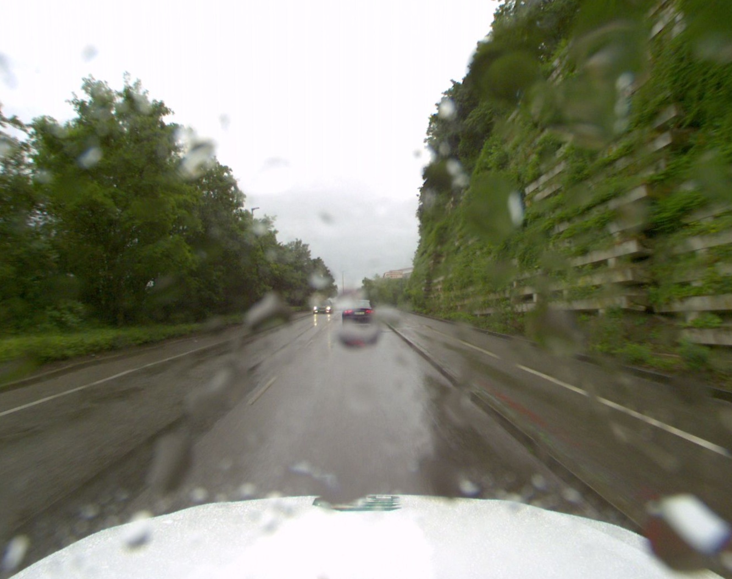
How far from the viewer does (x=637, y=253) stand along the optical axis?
467 inches

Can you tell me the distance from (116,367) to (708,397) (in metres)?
10.8

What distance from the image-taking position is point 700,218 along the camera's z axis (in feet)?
33.4

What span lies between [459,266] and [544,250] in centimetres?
1156

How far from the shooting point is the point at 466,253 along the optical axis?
28545 mm

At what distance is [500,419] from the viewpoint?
641 centimetres

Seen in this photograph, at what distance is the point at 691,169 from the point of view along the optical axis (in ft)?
35.3

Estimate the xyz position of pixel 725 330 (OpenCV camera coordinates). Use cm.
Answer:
(602, 67, 916)

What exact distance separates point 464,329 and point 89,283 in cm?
1300

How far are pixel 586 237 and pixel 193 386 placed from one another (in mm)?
10473

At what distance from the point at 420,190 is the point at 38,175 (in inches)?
2174

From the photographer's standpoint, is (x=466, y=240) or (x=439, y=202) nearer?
(x=466, y=240)

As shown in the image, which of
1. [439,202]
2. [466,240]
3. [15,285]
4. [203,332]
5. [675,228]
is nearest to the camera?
[675,228]

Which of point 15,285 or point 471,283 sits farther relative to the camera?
point 471,283

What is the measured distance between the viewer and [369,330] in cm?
2304

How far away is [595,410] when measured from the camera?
20.8ft

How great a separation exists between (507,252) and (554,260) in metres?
5.23

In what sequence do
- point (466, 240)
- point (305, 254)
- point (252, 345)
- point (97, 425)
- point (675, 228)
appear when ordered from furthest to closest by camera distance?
point (305, 254) → point (466, 240) → point (252, 345) → point (675, 228) → point (97, 425)

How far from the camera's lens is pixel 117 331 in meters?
15.1

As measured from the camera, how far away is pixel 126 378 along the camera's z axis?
9.98 m

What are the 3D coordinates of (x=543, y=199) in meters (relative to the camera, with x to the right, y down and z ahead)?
(6.42, -3.22, 19.66)

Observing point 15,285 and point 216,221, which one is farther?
point 216,221

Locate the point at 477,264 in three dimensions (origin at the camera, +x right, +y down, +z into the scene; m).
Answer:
(5.07, -1.11, 24.65)
